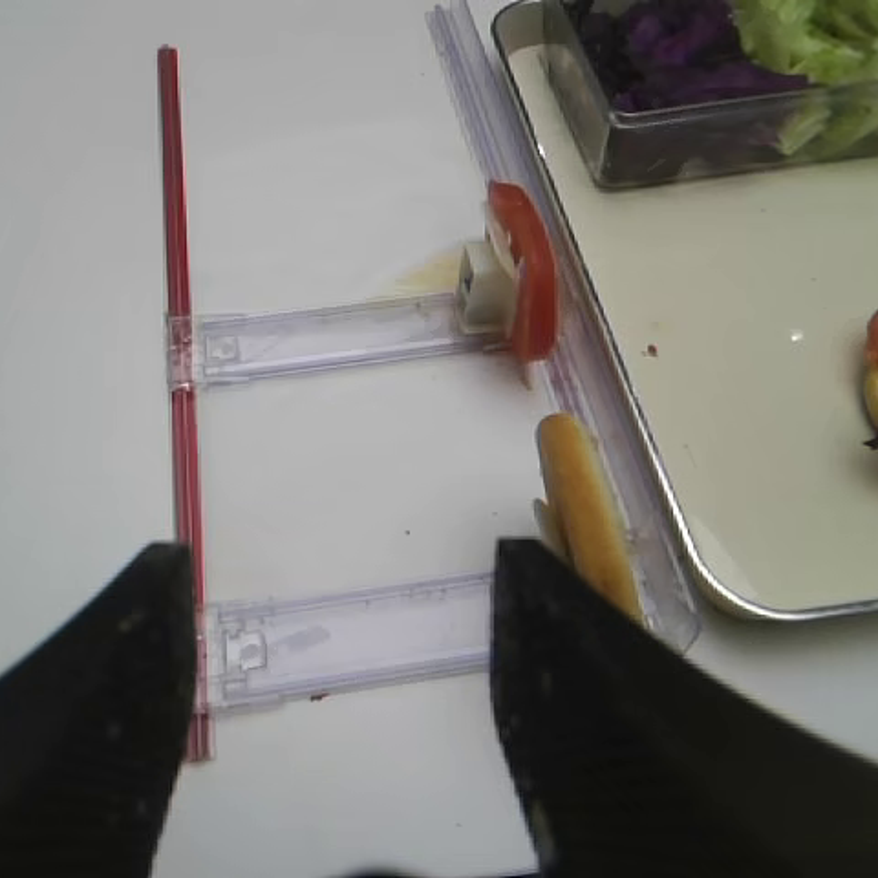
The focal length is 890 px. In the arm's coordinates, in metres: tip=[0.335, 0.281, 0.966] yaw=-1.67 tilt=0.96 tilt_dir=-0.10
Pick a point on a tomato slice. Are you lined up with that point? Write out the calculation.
Tomato slice: pixel (538, 310)
Where the gripper would land if lowered vertically: (344, 839)
Gap right in the image ~ 0.081 m
Gap up in the image ~ 0.184 m
Image right, in the arm's axes = (cos(yaw), sin(yaw)) = (cos(-1.67), sin(-1.67)) = (-0.099, -0.995)
Image up, in the arm's axes = (-sin(yaw), cos(yaw)) = (0.995, -0.099)
Move = gap right * image right + gap up * image up = 0.081 * (-0.099, -0.995) + 0.184 * (0.995, -0.099) = (0.175, -0.099) m
New position = tip + move = (0.335, 0.281) + (0.175, -0.099) = (0.510, 0.182) m
Distance to move = sqrt(0.175**2 + (-0.099)**2) = 0.201 m
Lined up (within 0.02 m)? 0.201 >= 0.02, so no
